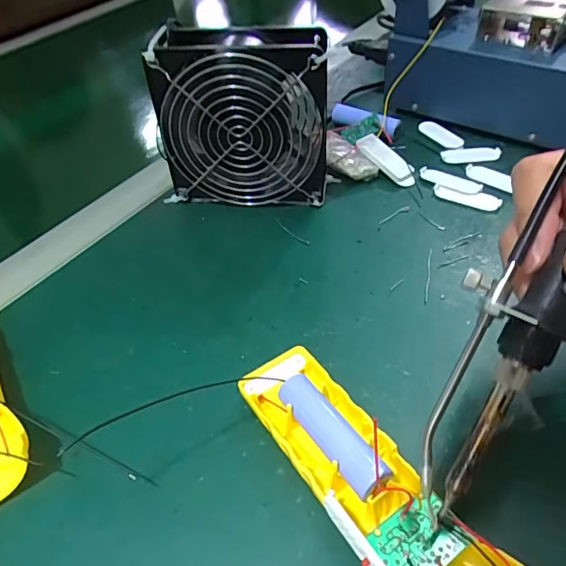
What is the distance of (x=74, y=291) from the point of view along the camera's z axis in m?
0.334

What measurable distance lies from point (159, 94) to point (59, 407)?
0.212 meters

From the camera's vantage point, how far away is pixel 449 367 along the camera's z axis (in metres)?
0.276

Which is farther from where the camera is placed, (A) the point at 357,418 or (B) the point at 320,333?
(B) the point at 320,333

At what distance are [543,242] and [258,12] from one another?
108.8 centimetres

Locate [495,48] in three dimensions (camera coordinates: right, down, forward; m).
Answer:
(0.173, -0.191, 0.395)

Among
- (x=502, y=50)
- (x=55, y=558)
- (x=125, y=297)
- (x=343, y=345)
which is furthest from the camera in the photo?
(x=502, y=50)

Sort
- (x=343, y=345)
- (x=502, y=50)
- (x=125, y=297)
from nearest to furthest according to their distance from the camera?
1. (x=343, y=345)
2. (x=125, y=297)
3. (x=502, y=50)

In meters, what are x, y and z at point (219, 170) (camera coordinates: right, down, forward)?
(-0.048, -0.085, 0.369)

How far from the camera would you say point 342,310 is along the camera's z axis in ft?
1.021

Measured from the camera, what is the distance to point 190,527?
227 mm

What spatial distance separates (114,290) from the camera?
33.2 centimetres

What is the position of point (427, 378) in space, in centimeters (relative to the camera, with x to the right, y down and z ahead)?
(8.2, 5.4, 27.4)

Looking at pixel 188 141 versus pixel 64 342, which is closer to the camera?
pixel 64 342

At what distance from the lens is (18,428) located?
9.36 inches

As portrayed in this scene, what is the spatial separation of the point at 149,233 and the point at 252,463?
0.200m

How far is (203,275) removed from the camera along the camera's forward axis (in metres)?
0.337

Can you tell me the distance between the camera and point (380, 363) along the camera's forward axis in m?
0.282

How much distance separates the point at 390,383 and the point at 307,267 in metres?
0.103

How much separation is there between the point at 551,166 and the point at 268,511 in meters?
0.192

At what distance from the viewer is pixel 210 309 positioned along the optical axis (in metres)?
0.317

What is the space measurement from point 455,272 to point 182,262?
190mm

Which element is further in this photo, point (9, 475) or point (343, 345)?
point (343, 345)
